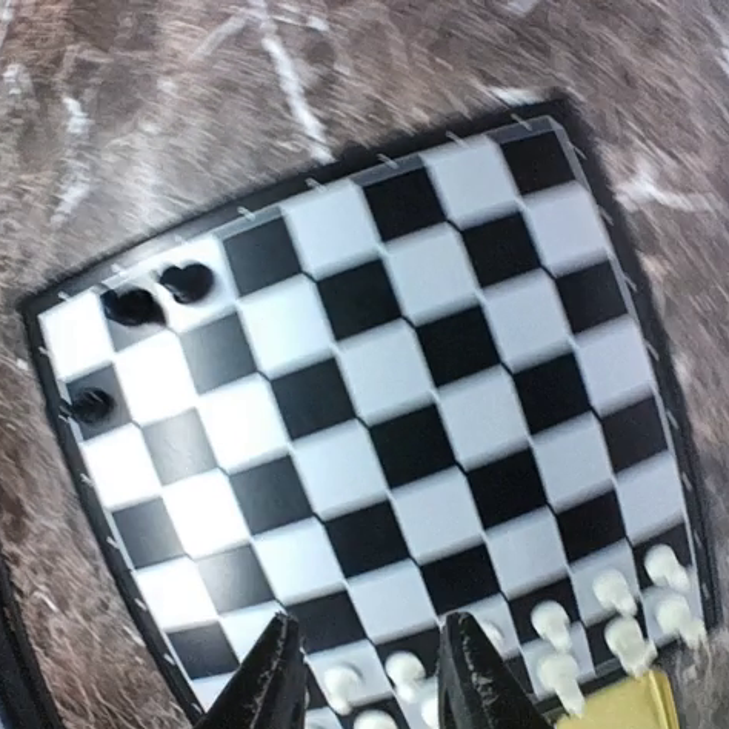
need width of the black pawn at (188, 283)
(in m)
0.020
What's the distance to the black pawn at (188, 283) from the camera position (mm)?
208
